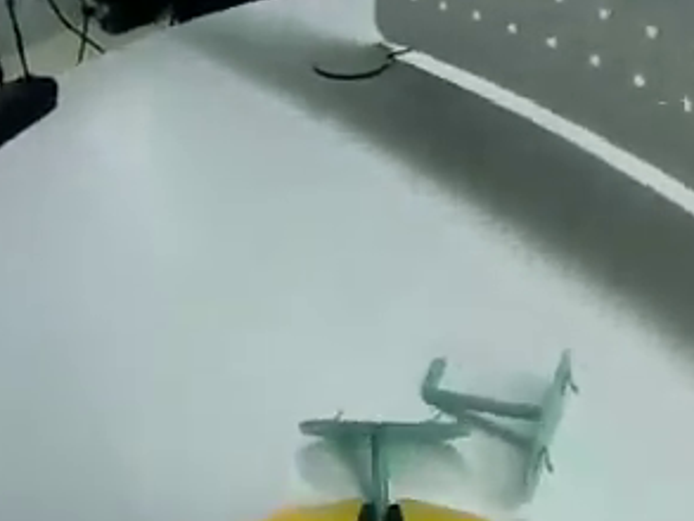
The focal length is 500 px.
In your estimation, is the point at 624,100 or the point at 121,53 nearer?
the point at 624,100

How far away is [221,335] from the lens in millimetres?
165

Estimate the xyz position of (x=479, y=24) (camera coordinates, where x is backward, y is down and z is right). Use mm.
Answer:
(-256, -135, 74)

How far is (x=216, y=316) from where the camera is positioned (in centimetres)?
17.1

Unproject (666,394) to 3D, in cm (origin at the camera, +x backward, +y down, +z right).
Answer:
(-13.6, 4.4, 10.4)

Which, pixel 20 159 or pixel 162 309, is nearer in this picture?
pixel 162 309

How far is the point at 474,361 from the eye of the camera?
0.499 ft

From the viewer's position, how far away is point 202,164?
24.0cm

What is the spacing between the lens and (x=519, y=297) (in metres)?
0.17

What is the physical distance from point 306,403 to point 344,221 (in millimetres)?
84

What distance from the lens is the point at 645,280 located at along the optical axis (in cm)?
17.1

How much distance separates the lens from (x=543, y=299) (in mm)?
169

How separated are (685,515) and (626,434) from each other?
0.108ft

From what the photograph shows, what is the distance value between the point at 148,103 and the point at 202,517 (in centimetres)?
26.7

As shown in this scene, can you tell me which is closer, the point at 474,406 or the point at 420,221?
the point at 474,406

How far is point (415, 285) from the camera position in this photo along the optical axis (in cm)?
17.7

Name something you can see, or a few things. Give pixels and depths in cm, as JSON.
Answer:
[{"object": "table", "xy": [129, 325], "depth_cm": 16.9}, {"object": "green hook", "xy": [477, 420], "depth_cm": 13.7}]

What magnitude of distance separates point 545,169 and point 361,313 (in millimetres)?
124
